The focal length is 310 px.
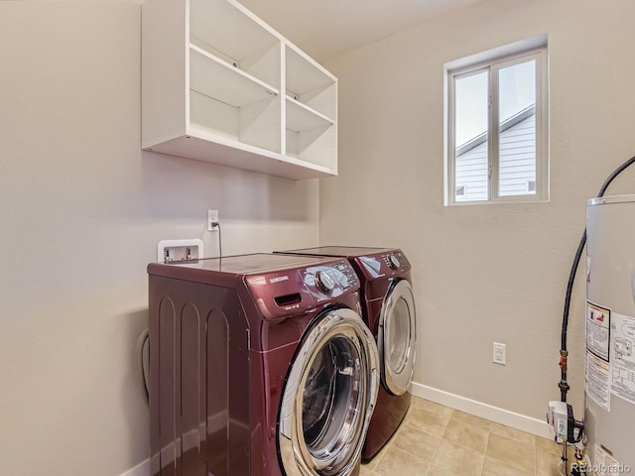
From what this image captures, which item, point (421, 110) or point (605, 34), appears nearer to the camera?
point (605, 34)

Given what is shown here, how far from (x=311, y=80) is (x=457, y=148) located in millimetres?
1113

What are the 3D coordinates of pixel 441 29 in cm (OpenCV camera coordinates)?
(81, -138, 202)

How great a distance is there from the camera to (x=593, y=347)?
1.15 m

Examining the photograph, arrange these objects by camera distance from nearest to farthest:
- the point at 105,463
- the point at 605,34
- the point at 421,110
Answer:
the point at 105,463, the point at 605,34, the point at 421,110

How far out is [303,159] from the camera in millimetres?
2256

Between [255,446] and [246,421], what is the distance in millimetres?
72

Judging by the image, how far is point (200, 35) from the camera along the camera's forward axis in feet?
5.11

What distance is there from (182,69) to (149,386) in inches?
52.5

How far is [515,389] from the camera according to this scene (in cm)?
180

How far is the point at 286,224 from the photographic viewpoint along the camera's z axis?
2.27m

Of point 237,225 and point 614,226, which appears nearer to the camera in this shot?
point 614,226

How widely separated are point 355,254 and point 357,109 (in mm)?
1331

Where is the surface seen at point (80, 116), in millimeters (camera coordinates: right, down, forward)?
(-949, -487, 1230)

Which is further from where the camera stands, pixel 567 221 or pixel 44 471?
pixel 567 221

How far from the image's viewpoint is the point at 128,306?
4.54 ft

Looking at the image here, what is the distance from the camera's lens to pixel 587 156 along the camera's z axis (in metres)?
1.59

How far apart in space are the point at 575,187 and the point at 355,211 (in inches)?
52.6

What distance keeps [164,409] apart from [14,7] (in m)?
1.57

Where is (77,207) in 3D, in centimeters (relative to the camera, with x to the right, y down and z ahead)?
(-95, -12, 122)

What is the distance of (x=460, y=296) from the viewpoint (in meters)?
1.97

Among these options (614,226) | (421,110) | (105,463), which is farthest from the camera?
(421,110)

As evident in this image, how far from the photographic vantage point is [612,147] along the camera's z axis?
1536 mm
